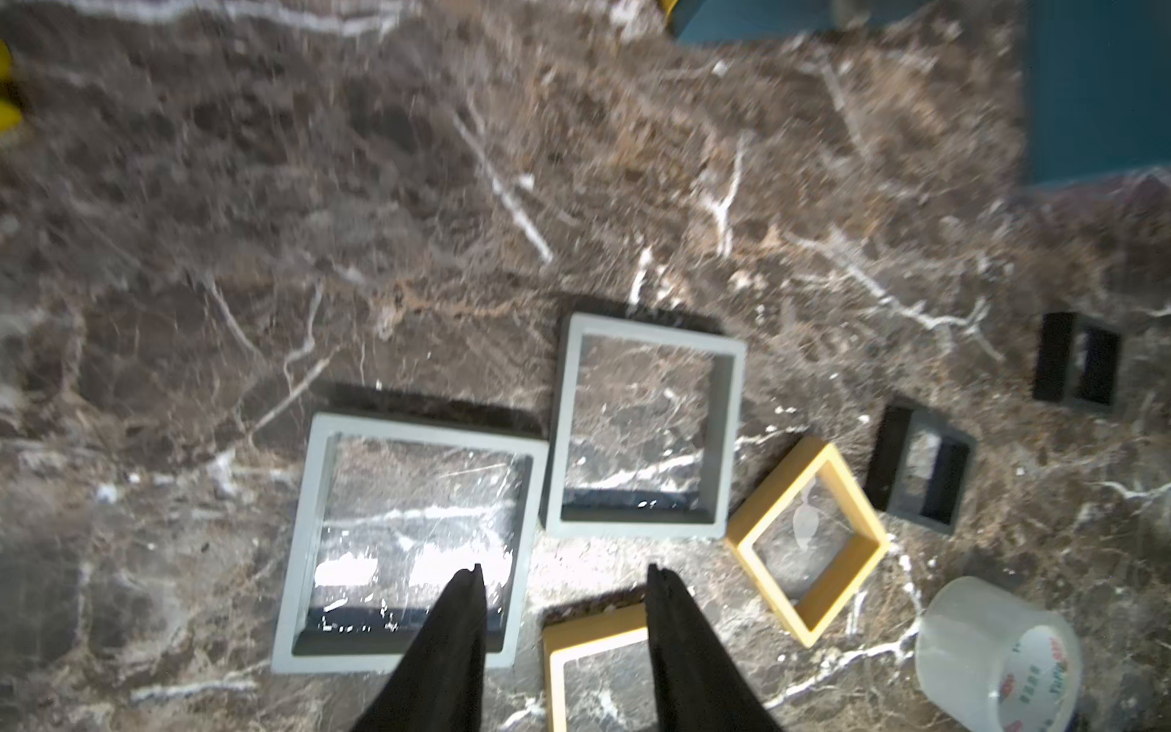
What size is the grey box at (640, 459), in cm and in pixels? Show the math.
Real size ≈ 11.1 cm
Edge pixels: (631, 536), (656, 326)
Size in pixels = sqrt((656 - 631)^2 + (536 - 326)^2) = 211 px
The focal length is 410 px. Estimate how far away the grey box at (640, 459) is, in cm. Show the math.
Depth = focal length * real size / size in pixels = 410 * 11.1 / 211 = 21.6 cm
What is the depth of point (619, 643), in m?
0.23
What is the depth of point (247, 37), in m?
0.18
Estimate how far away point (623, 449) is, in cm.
24.3
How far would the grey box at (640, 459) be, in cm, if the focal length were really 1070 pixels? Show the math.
Depth = focal length * real size / size in pixels = 1070 * 11.1 / 211 = 56.3 cm
